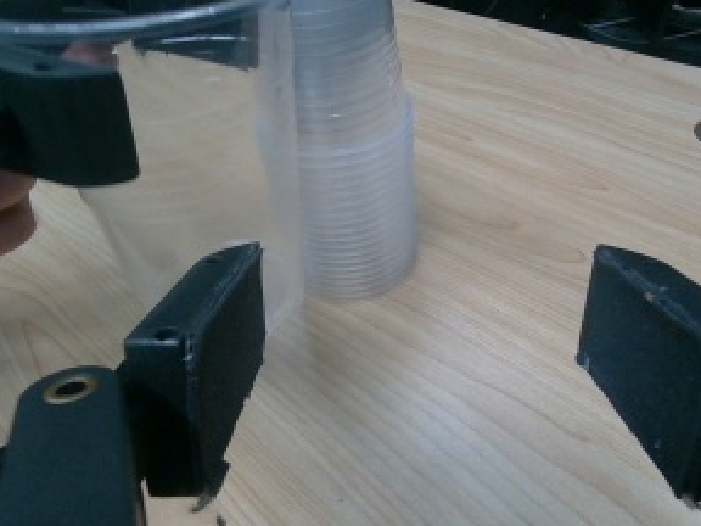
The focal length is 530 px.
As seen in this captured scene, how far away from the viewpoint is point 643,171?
0.325m

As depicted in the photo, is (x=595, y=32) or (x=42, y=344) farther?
(x=595, y=32)

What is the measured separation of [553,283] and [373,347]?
0.326ft

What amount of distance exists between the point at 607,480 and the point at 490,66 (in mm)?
350

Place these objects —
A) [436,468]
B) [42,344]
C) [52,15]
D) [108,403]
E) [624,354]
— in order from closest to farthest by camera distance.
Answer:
[108,403]
[624,354]
[52,15]
[436,468]
[42,344]

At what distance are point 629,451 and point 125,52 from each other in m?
0.218

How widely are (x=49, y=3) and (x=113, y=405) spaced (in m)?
0.122

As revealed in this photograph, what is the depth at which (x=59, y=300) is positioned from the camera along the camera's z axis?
0.300 meters

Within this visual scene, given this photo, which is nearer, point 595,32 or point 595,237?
point 595,237

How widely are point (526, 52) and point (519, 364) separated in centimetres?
32.8

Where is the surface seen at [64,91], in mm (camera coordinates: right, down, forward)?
(-48, -29, 91)

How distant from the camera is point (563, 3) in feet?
5.492

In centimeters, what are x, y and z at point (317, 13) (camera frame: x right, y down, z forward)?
(-1.1, -8.5, 18.0)

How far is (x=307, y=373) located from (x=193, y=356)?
0.182 metres

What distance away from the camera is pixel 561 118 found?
378mm

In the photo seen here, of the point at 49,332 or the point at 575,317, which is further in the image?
the point at 49,332

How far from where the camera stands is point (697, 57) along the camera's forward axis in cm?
155.9

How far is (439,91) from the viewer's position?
422mm

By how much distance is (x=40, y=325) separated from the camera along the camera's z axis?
28.8cm

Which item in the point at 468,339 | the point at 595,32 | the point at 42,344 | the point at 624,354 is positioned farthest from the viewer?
the point at 595,32

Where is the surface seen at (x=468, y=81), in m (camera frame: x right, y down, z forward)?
(0.097, -0.149, 0.428)

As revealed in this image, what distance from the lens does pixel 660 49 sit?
161.5 centimetres

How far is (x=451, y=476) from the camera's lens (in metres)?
0.207
